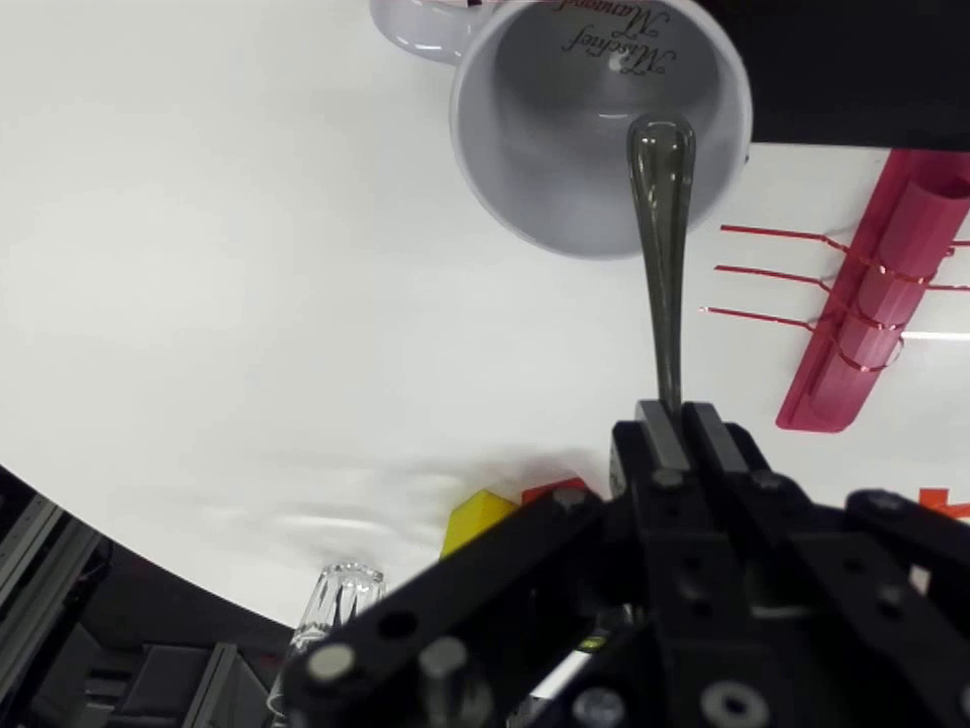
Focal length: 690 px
- Across, is the pink holder bigger than 72 millimeters?
A) Yes
B) No
- B
- Now find how far the metal fork seen at x=662, y=232 is from the pink holder seen at x=891, y=292.
A) 197 millimeters
B) 389 millimeters
C) 768 millimeters
- A
